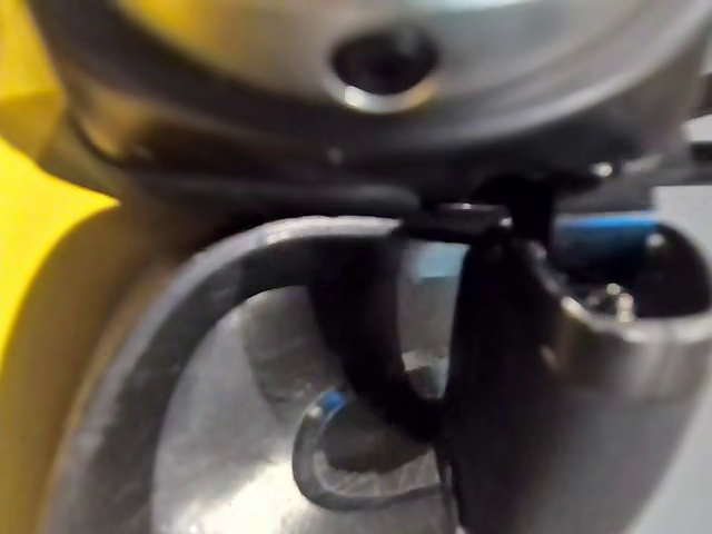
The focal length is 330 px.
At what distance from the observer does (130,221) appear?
64 millimetres

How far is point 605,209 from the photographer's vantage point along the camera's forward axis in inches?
2.30

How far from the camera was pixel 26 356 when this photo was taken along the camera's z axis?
0.061m

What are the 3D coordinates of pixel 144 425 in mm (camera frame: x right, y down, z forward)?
(-45, 28, 66)

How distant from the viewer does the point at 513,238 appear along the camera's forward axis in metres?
0.055

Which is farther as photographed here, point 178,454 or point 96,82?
point 178,454

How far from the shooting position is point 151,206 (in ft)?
0.205

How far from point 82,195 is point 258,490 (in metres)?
0.076

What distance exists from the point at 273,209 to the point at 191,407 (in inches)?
1.85

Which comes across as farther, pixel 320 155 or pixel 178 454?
pixel 178 454

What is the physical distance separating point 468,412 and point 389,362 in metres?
0.029

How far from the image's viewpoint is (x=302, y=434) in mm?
88

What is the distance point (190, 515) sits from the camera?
0.076 m

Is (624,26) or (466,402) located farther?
(466,402)

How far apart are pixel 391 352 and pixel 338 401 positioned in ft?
0.063

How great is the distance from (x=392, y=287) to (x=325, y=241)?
0.021m

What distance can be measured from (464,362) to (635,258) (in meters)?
0.033

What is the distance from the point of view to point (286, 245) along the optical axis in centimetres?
6.6

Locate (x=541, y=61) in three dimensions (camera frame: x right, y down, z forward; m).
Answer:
(0.023, -0.030, 0.044)

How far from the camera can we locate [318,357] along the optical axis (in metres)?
0.084

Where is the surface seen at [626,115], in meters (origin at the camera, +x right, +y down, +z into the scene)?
(0.038, -0.025, 0.049)
